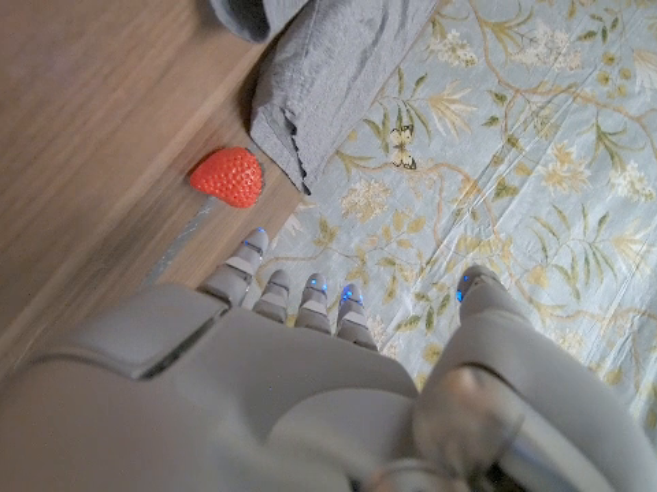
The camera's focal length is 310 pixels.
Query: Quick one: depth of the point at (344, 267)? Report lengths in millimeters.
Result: Estimated at 518 millimeters.
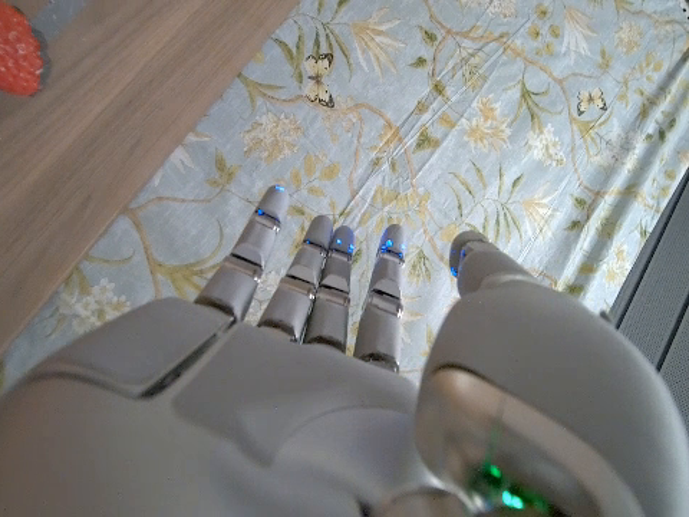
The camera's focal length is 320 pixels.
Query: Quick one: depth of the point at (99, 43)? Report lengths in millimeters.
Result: Estimated at 256 millimeters.
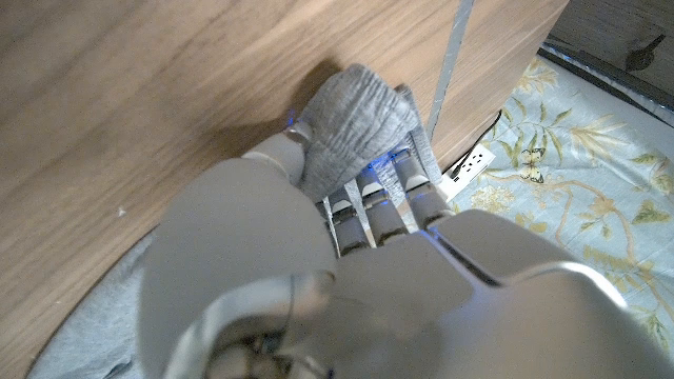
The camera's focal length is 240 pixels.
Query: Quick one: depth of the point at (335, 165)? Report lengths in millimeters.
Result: Estimated at 122 millimeters.
